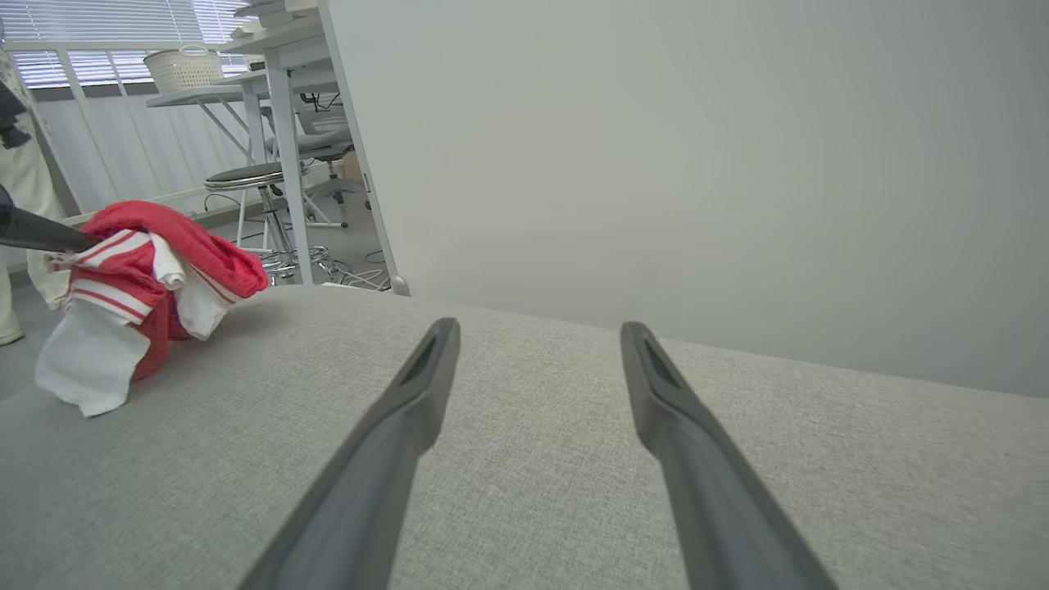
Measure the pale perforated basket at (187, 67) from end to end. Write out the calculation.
Physical size ~ 27.8 cm
Endpoints: (151, 75), (218, 61)
Size in the image = sqrt((218 - 151)**2 + (75 - 61)**2) = 68 px
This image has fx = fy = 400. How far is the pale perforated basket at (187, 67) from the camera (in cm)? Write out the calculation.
Distance from the camera = focal length * physical size / size in the image = 400 * 27.8 / 68 = 163.5 cm
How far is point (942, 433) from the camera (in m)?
0.221
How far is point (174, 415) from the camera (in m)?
0.298
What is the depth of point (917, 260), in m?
0.384
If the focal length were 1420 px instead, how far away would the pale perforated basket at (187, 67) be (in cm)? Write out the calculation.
Distance from the camera = focal length * physical size / size in the image = 1420 * 27.8 / 68 = 580.5 cm
